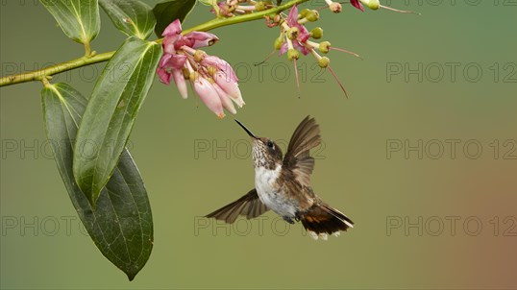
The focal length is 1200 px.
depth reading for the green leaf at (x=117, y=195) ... 57.8 centimeters
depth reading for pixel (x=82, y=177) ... 52.9 centimeters
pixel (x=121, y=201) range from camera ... 57.8 centimeters
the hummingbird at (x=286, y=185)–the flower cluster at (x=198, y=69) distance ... 8.5 centimeters
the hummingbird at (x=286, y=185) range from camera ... 61.5 centimeters
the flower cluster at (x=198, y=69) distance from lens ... 57.1 centimeters
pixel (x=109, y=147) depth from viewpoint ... 52.9 centimeters
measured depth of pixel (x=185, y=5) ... 59.9 centimeters
